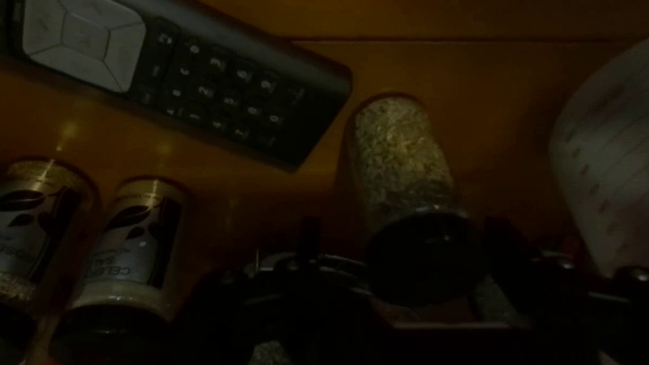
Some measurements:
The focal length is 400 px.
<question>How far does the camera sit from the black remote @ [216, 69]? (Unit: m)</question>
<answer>0.15 meters</answer>
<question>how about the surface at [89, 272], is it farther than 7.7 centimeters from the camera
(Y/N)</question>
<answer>Y</answer>
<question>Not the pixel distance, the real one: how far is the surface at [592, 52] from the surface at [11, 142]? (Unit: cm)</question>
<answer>29 centimeters</answer>
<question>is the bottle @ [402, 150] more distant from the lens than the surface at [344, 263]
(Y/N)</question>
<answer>N</answer>
